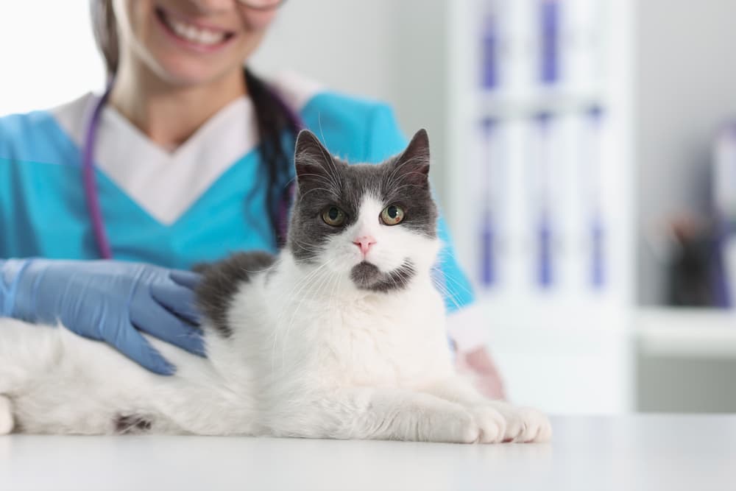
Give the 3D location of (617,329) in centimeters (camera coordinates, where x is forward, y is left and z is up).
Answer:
(273, -94, -32)

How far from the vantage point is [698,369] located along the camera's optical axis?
2.94 meters

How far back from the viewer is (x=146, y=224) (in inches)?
54.9

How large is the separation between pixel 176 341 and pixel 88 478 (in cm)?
40

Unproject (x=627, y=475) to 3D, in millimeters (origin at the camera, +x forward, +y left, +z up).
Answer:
(670, -240, -212)

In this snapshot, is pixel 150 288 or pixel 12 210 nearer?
pixel 150 288

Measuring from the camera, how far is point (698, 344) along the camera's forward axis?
2525mm

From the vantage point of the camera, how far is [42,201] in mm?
1455

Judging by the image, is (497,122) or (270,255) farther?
(497,122)

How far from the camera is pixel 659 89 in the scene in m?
3.21

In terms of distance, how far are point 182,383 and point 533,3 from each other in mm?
2550

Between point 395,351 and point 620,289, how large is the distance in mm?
2075

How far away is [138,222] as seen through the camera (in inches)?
55.3

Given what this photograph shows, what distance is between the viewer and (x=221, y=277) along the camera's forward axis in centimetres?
105

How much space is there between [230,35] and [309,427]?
0.84 meters

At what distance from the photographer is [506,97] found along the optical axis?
310 cm

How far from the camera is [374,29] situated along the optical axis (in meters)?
3.76

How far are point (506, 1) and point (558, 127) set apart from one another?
0.62 metres

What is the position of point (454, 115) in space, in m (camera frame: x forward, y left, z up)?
(3.24, -0.39, 0.58)

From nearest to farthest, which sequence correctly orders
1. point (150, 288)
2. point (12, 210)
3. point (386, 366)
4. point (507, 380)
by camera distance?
point (386, 366) < point (150, 288) < point (12, 210) < point (507, 380)

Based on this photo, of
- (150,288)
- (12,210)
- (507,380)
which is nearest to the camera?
(150,288)

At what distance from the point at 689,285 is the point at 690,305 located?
0.08 metres

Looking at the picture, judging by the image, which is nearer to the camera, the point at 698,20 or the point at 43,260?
the point at 43,260
